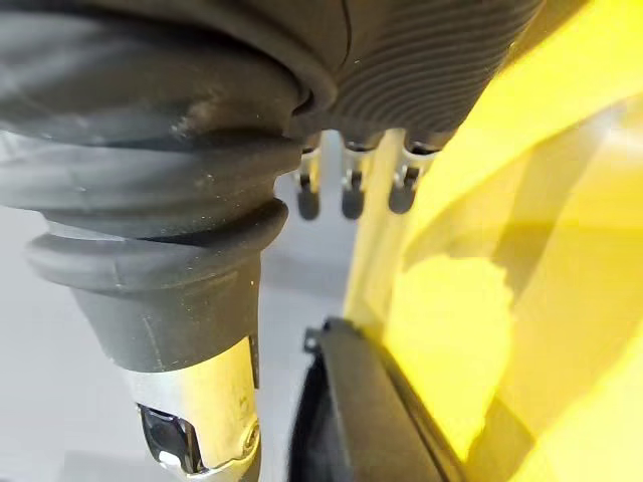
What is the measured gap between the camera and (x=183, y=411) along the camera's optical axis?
8.0 cm

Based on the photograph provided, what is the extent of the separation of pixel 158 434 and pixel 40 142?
0.248 ft

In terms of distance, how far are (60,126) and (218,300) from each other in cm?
4.3

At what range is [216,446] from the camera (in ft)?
0.30

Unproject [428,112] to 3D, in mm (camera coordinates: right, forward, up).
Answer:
(34, 91, 42)

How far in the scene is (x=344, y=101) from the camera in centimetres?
8.7

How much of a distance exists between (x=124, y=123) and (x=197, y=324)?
0.04 m

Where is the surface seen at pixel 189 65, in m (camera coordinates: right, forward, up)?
(-0.017, 0.043, 0.026)

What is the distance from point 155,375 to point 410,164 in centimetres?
12.3

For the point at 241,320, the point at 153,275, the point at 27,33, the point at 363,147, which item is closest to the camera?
the point at 27,33

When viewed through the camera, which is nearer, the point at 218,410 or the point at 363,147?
the point at 218,410

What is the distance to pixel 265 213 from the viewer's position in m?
0.07

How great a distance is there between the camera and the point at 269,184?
0.07 m

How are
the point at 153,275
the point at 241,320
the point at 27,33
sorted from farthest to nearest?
the point at 241,320
the point at 153,275
the point at 27,33

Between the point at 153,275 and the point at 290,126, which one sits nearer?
the point at 153,275

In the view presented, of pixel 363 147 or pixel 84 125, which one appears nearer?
pixel 84 125

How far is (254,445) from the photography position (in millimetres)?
105

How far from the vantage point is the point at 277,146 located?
0.205ft

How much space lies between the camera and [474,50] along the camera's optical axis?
0.07 metres

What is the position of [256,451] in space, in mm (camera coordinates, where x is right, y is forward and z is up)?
(-20, 108, -70)

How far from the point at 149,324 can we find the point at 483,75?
10.1cm

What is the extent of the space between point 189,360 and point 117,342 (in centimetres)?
1.7

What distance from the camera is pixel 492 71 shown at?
0.08 metres
